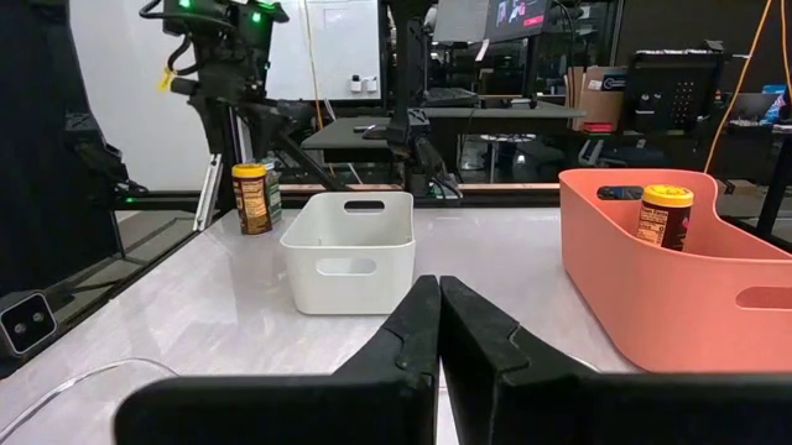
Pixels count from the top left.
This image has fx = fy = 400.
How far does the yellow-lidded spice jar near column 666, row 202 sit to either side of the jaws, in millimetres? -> 261 to the right
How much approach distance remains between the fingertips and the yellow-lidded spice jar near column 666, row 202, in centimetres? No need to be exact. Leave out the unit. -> 29
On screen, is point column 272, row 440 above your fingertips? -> no
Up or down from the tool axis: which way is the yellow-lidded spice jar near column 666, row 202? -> down
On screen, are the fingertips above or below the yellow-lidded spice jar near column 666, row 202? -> below
